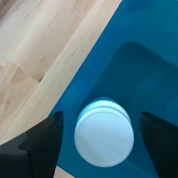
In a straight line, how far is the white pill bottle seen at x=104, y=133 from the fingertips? Distance is 19 mm.
